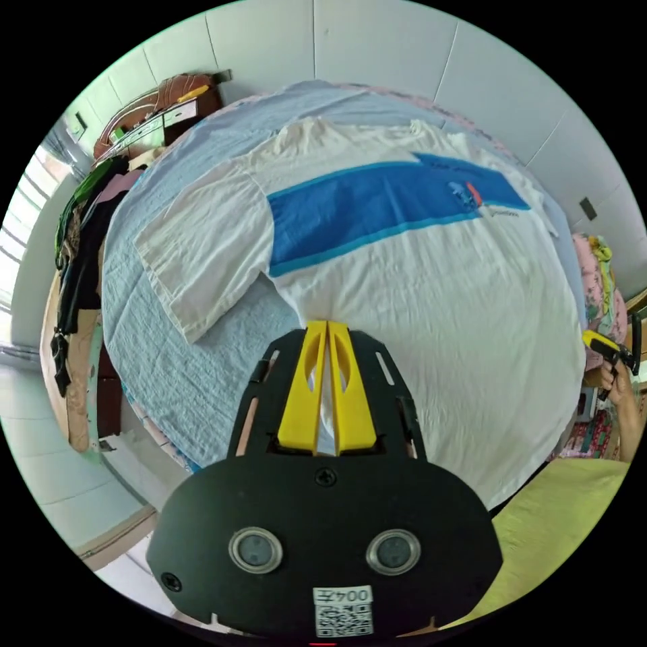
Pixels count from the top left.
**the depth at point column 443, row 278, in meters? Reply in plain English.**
The photo places point column 443, row 278 at a depth of 0.240 m.

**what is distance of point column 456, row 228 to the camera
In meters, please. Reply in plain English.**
The photo places point column 456, row 228 at a depth of 0.256 m.

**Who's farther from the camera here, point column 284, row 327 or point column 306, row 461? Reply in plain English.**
Of point column 284, row 327 and point column 306, row 461, the one farther from the camera is point column 284, row 327.

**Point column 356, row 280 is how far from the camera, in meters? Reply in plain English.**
The camera depth at point column 356, row 280 is 0.236 m.

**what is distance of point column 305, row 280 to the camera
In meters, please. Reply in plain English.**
The distance from the camera to point column 305, row 280 is 0.230 m.

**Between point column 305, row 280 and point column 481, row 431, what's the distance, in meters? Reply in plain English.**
Straight-line distance, point column 305, row 280 to point column 481, row 431: 0.336 m.

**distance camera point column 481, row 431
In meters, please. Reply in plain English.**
From the lens, point column 481, row 431 is about 0.202 m away.

